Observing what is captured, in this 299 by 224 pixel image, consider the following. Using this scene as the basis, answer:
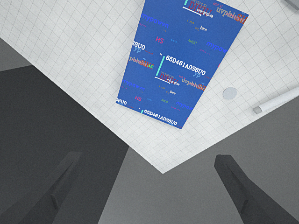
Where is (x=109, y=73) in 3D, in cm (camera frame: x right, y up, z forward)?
(-8.0, 7.7, 29.8)

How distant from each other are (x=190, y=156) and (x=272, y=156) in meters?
1.476

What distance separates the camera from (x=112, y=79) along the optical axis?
303 mm

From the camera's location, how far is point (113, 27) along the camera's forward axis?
0.260 meters

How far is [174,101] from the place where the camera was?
0.941 ft

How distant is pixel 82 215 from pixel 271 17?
672 mm

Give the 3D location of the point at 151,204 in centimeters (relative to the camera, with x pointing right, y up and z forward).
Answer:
(2.8, -123.1, 197.0)

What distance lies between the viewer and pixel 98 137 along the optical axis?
2.384 ft

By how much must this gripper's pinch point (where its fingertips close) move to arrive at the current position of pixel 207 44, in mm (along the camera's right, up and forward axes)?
(92, 141, 128)

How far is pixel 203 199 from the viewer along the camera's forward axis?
1.770 meters

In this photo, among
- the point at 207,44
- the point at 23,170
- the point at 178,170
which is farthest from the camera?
the point at 178,170

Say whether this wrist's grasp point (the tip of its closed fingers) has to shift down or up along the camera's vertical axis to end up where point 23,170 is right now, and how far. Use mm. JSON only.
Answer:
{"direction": "down", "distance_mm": 140}

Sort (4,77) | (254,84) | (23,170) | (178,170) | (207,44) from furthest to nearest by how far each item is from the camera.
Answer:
1. (178,170)
2. (4,77)
3. (23,170)
4. (254,84)
5. (207,44)

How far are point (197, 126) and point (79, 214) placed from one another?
46.8cm

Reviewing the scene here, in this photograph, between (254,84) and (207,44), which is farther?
(254,84)

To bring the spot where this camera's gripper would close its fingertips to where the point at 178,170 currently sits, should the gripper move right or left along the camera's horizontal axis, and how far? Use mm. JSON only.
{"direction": "right", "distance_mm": 317}

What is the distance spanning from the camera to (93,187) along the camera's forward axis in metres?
0.562

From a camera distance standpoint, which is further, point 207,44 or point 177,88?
point 177,88

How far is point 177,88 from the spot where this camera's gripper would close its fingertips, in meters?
0.191

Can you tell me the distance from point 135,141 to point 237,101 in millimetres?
237

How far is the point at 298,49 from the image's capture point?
23.5 cm

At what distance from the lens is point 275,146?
4.344 feet

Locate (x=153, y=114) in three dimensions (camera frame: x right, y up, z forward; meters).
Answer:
(0.008, -0.005, 0.307)

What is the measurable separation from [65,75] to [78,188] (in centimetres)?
40.9

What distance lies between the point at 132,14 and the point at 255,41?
0.669 feet

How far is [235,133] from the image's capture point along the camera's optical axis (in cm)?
132.4

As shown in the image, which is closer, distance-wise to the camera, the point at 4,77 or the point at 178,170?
the point at 4,77
